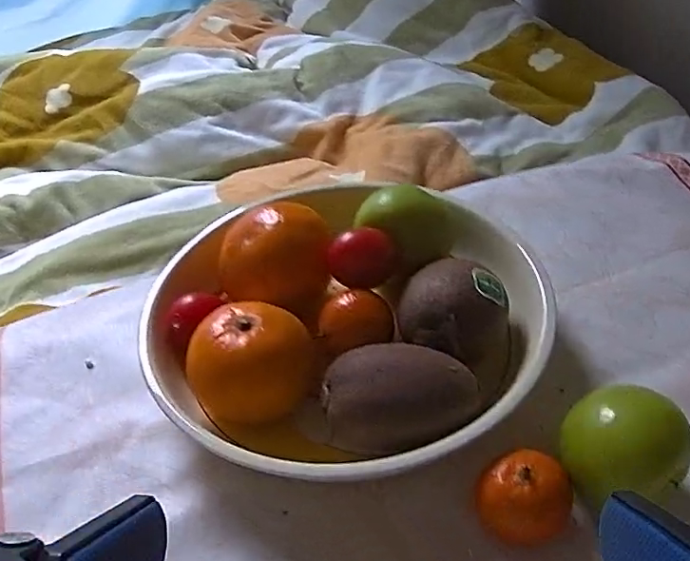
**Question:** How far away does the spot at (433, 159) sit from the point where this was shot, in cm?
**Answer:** Approximately 79 cm

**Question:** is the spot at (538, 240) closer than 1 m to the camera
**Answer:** Yes

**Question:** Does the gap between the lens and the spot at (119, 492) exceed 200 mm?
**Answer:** Yes

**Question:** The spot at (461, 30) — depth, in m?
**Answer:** Approximately 1.05 m

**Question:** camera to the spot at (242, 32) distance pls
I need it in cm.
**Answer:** Approximately 112 cm

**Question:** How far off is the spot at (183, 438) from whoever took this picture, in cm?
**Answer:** Approximately 32 cm

